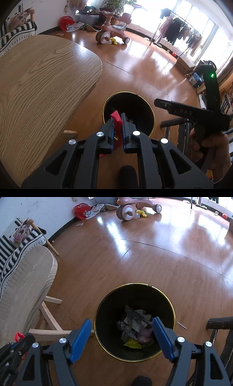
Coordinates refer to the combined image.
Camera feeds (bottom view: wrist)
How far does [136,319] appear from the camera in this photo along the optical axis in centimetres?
44.8

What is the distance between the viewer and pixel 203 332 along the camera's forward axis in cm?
37.2

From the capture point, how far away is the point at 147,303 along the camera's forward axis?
39.7 centimetres

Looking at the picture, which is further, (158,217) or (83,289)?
(158,217)

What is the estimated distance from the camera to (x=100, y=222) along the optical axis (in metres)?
1.243

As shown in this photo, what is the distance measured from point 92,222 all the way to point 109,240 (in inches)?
30.65

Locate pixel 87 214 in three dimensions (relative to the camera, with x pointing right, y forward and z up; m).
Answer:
(-0.585, 1.546, 1.520)

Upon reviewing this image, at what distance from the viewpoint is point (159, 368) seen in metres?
0.368

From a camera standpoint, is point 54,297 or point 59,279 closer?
point 54,297

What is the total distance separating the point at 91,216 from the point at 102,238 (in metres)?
1.063

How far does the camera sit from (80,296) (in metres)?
0.695

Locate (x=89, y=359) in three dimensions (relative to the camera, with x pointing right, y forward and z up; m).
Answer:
(-0.162, 0.480, -0.382)

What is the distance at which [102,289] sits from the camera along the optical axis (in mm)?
670

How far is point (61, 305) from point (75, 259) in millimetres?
466

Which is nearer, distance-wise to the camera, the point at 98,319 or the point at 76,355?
the point at 76,355

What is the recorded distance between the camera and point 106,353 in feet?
1.557

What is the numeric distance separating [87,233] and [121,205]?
22.18 inches
